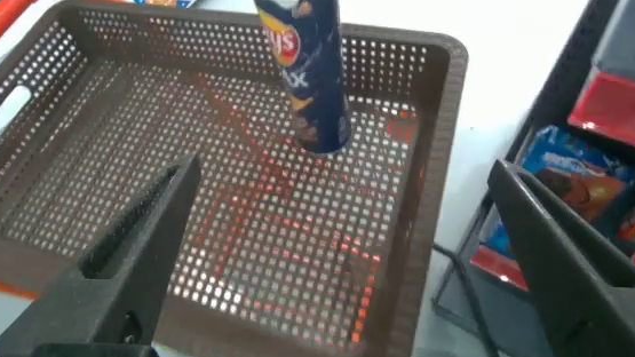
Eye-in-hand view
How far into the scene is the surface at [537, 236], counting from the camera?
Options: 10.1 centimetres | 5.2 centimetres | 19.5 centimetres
10.1 centimetres

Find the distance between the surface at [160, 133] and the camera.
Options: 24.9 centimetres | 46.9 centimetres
46.9 centimetres

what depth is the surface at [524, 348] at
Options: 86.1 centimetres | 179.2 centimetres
86.1 centimetres

